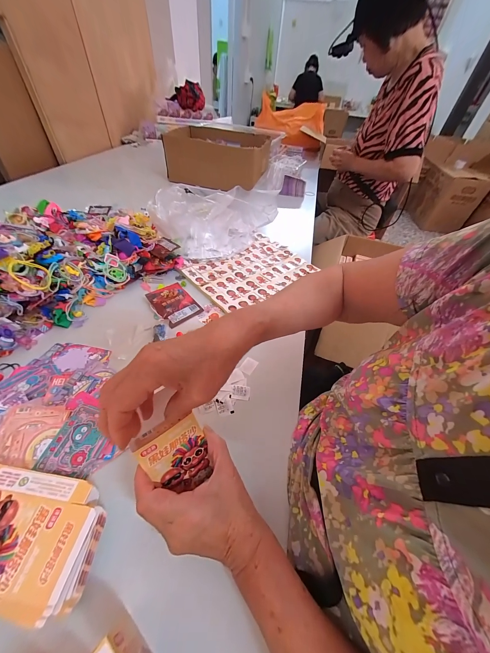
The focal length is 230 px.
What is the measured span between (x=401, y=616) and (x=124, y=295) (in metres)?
0.561

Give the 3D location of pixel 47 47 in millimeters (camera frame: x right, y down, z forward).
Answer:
(-721, -1023, 838)

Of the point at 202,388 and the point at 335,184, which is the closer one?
the point at 202,388

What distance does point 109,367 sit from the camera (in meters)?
0.369

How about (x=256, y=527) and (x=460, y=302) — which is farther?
(x=256, y=527)

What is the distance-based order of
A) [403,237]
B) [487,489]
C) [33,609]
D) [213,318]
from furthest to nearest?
[403,237] → [213,318] → [33,609] → [487,489]

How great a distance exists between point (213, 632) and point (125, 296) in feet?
1.654

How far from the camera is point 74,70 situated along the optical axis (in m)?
0.947

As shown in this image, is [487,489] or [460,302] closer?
[487,489]

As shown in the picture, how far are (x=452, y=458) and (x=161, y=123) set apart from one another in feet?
5.911

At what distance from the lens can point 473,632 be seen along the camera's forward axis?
11.3cm

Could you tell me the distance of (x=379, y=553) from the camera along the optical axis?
163 mm

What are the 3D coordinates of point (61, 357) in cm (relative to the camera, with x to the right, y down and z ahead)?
(-30.1, 5.2, 37.6)

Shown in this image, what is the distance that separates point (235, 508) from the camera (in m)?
0.223

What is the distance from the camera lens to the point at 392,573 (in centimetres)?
15.0

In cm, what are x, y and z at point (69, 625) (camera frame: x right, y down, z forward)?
(-15.7, 26.8, 20.5)

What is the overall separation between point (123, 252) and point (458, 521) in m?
0.621

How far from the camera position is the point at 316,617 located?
7.54 inches

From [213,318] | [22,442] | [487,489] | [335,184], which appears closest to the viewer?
[487,489]

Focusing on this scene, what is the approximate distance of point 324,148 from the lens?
144.7cm

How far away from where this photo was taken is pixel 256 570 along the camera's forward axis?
0.665 ft

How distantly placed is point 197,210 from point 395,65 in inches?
40.07

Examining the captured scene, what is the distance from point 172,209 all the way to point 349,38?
101.6 cm
